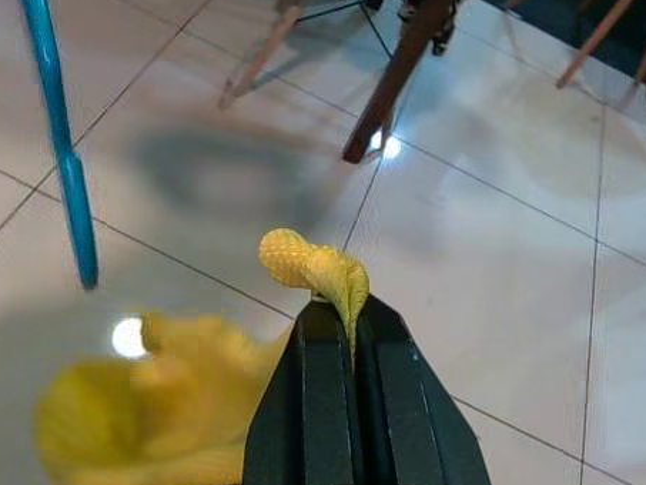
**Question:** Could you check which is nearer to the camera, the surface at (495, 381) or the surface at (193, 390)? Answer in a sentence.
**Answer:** For the surface at (495, 381) versus the surface at (193, 390), closer to the camera is the surface at (193, 390).

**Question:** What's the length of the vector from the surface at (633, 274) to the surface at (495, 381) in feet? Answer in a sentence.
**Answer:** The distance separating the surface at (633, 274) and the surface at (495, 381) is roughly 1.6 feet.

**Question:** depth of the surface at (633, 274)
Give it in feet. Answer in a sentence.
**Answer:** The distance between the lens and the surface at (633, 274) is 4.2 feet.

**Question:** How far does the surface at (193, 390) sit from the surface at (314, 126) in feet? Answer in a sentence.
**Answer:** The surface at (314, 126) and the surface at (193, 390) are 3.7 feet apart.

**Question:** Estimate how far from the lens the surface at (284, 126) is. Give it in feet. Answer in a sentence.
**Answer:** The distance between the lens and the surface at (284, 126) is 3.9 feet.

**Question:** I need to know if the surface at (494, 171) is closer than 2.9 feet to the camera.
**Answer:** Nope

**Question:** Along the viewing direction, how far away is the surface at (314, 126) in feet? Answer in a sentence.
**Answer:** The image puts the surface at (314, 126) at a depth of 4.0 feet.

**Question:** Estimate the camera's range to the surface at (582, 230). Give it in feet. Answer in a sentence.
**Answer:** The surface at (582, 230) appears at a camera distance of 4.3 feet.

